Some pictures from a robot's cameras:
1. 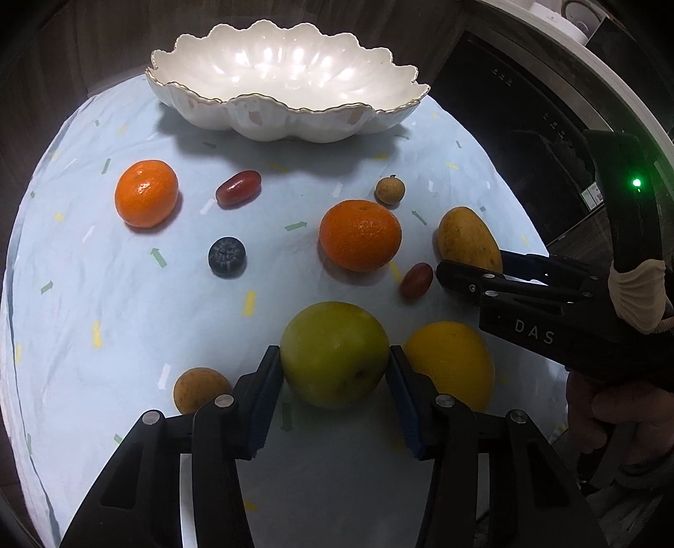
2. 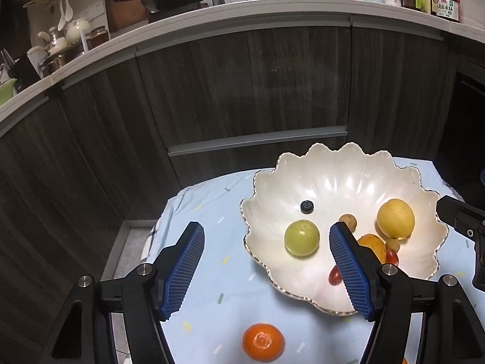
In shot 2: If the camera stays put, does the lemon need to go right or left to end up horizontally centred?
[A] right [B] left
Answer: B
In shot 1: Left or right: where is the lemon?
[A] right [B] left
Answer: A
